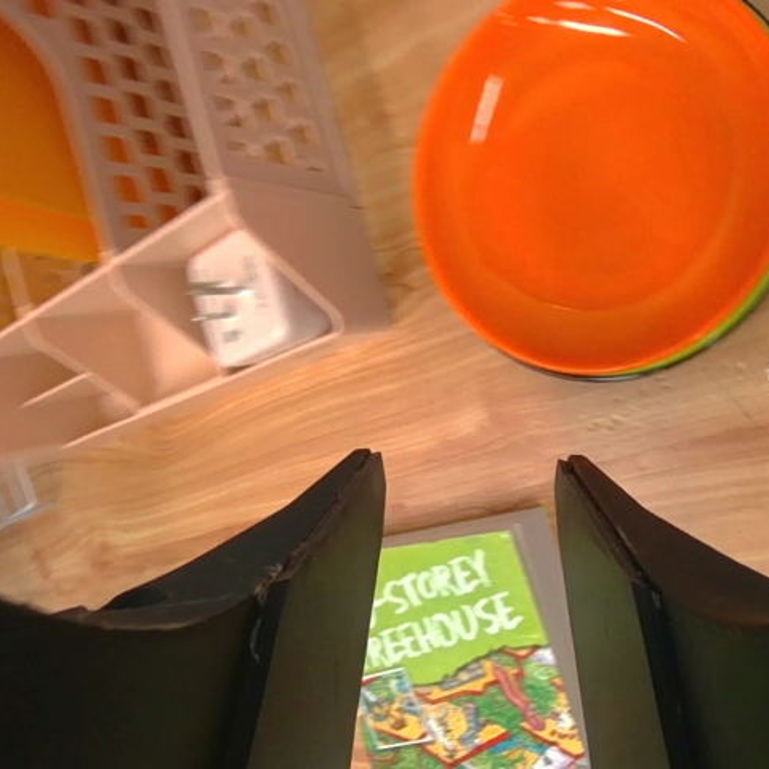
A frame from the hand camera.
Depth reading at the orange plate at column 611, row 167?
about 268 millimetres
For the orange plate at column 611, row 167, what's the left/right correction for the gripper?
56 millimetres to the right
